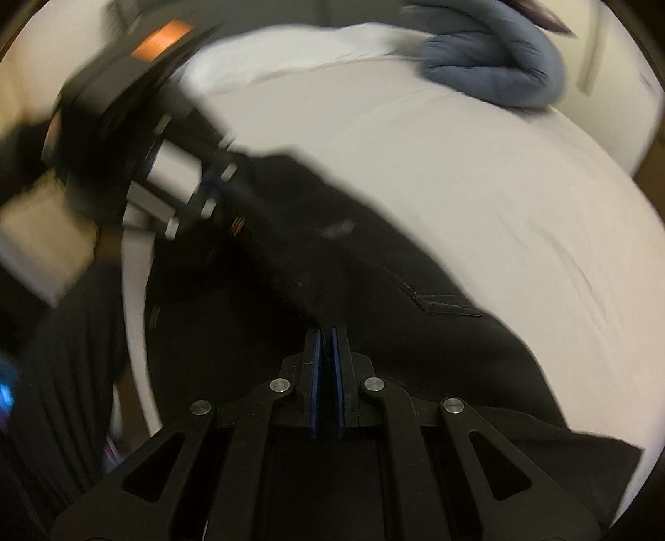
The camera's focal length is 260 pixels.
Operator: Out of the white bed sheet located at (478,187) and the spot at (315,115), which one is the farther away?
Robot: spot at (315,115)
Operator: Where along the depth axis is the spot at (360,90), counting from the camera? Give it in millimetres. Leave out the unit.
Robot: 512
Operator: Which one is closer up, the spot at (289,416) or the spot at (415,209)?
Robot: spot at (289,416)
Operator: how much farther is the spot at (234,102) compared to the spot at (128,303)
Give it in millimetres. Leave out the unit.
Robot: 273
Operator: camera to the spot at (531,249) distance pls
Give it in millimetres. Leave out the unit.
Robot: 259
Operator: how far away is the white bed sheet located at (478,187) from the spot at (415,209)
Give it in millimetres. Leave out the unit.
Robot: 125
